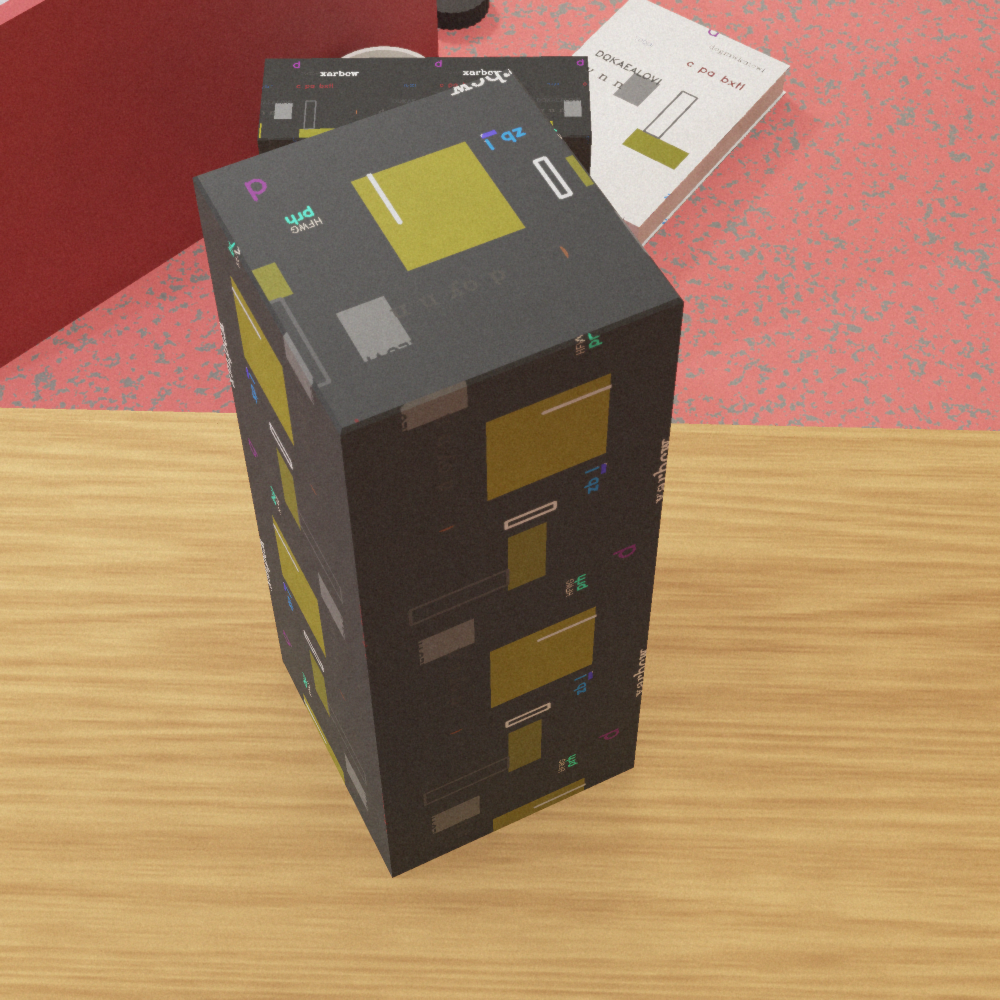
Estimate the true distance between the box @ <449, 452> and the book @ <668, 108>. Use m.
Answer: The vector from the box @ <449, 452> to the book @ <668, 108> has a length of 0.89 m.
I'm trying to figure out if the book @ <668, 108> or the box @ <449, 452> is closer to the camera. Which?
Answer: Comparing how far the book @ <668, 108> and the box @ <449, 452> are from the camera, the nearer is the box.
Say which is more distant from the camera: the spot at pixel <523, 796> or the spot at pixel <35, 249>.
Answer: Between the spot at pixel <523, 796> and the spot at pixel <35, 249>, the more distant from the lens is the spot at pixel <35, 249>.
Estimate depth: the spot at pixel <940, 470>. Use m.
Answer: Along the camera's viewing axis, the spot at pixel <940, 470> is 0.56 m out.
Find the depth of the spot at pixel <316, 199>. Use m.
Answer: The distance between the lens and the spot at pixel <316, 199> is 0.37 m.
